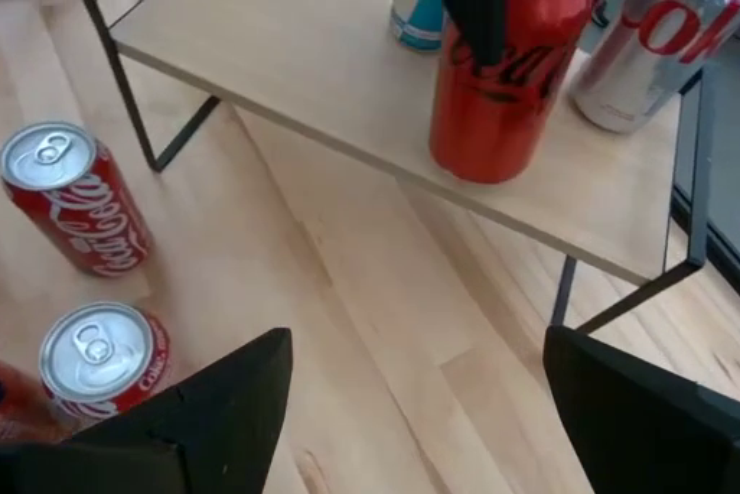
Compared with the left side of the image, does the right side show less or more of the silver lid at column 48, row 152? Less
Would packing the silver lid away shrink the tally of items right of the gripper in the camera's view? No
